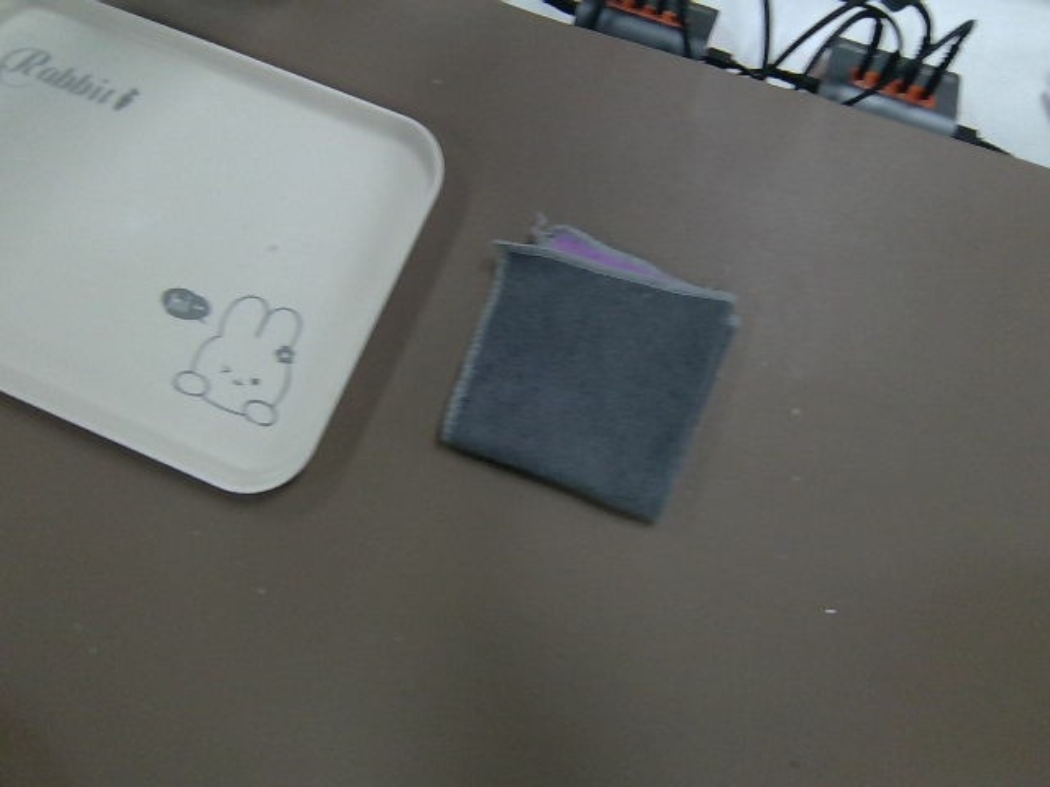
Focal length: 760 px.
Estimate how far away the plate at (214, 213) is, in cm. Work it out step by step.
Real span ≈ 22.9 cm
Edges: (94, 431), (235, 53)
Span in the image = √((235 - 94)² + (431 - 53)²) = 403 px
Depth = focal length × real span / span in the image = 760 × 22.9 / 403 = 43.2 cm
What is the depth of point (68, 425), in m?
0.404
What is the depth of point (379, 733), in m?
0.372
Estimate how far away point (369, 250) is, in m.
0.416
